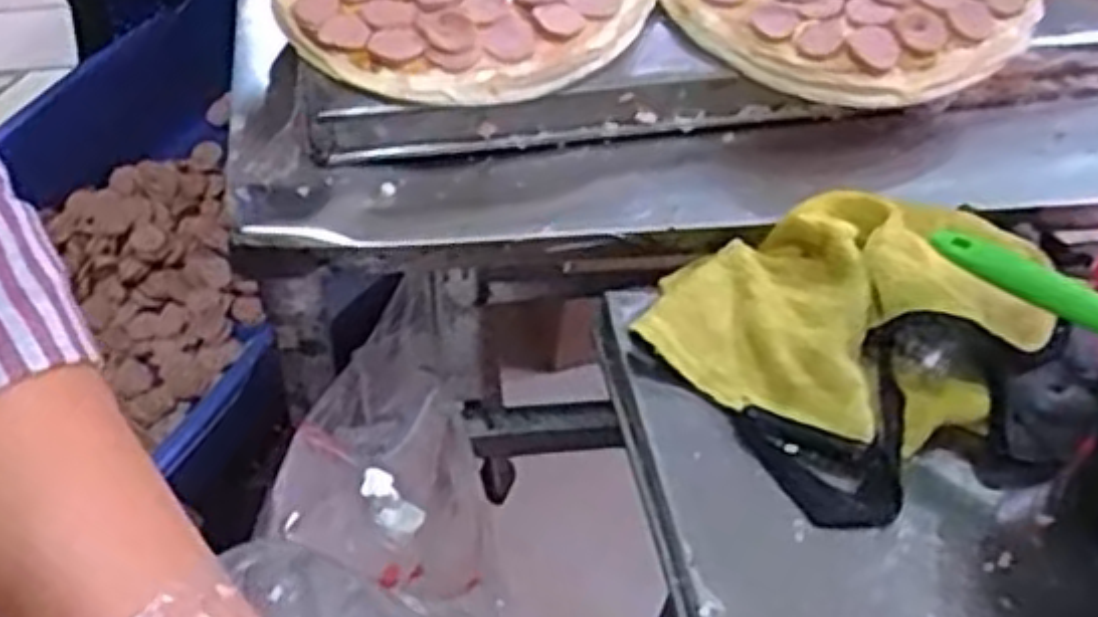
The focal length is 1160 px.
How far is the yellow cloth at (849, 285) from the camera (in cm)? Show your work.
Endpoints: (701, 258), (1040, 349)
Real size: about 15.9 cm
Apparent size = sqrt((1040 - 701)^2 + (349 - 258)^2) = 351 px
Distance from the camera = focal length * real size / apparent size = 1160 * 15.9 / 351 = 52.5 cm
